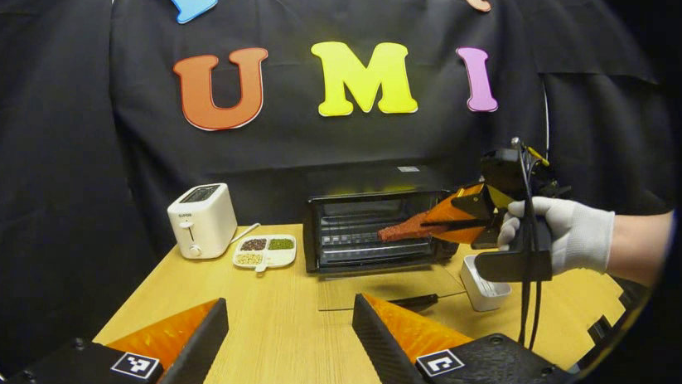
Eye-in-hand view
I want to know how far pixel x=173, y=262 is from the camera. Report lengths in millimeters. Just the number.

526

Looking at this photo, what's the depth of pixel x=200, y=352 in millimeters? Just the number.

84

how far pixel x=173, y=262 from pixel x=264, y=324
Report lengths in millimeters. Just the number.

328

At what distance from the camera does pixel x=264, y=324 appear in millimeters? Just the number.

369

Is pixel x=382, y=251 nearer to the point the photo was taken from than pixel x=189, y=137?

Yes.

